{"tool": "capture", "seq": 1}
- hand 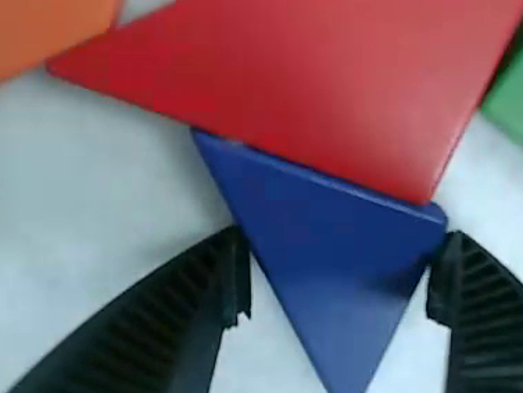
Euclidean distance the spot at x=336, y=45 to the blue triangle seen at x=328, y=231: 3.2 cm
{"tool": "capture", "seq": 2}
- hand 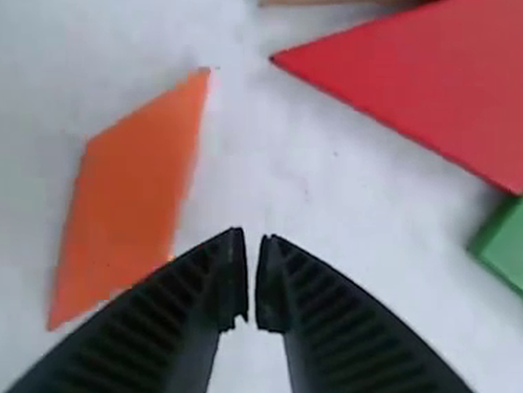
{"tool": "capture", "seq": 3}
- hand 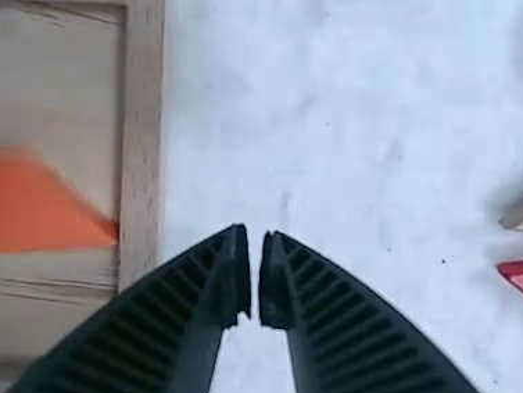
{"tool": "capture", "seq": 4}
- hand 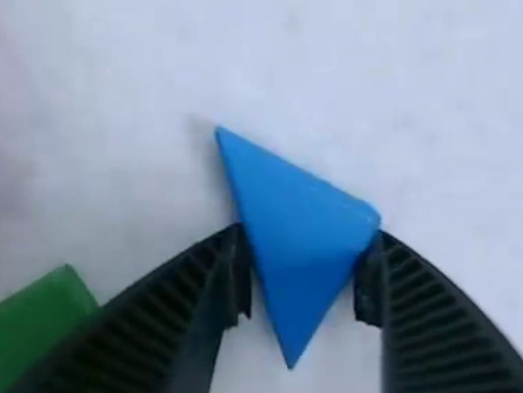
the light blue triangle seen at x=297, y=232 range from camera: 11.2 cm
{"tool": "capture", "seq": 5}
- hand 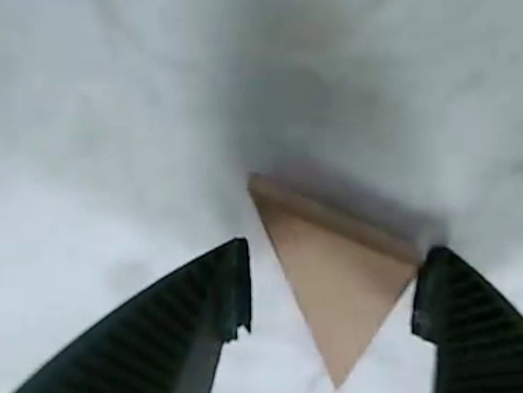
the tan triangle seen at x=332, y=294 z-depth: 14.3 cm
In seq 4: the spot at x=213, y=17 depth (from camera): 10.5 cm
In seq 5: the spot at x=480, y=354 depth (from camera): 9.6 cm
